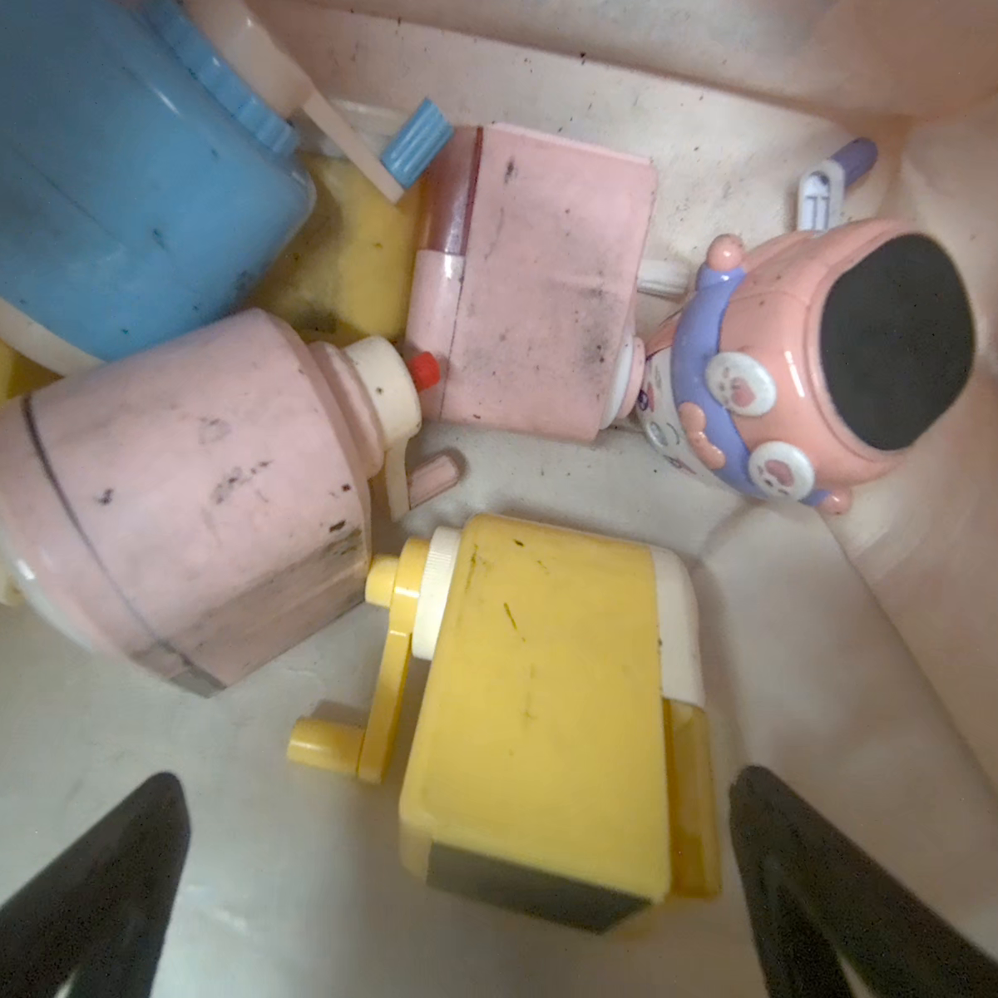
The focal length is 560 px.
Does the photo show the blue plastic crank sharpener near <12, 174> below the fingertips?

No.

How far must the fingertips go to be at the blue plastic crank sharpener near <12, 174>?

Something like 0.138 m.

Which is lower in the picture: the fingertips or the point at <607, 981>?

In the picture, the point at <607, 981> appears lower than the fingertips.

